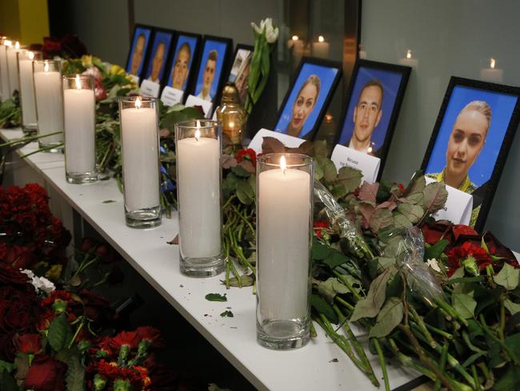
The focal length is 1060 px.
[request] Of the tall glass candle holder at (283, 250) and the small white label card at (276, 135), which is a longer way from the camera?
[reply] the small white label card
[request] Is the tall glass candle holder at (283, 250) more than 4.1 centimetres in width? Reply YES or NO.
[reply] YES
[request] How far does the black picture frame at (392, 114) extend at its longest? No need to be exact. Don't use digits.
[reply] twenty-eight centimetres
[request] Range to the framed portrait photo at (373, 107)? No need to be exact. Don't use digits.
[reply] two hundred fifty-nine centimetres
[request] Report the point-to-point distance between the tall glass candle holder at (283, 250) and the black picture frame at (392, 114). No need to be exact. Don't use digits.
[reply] eighty-four centimetres
